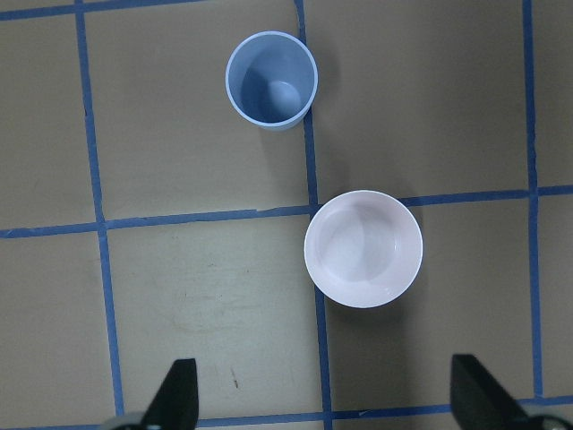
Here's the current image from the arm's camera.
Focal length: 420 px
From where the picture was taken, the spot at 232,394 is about 0.49 m away.
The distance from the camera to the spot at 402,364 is 0.48 m.
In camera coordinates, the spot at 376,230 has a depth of 0.45 m.
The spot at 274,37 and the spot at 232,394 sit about 0.39 m from each other.
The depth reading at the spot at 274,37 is 0.37 m.
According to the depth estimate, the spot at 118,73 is 0.44 m from the camera.
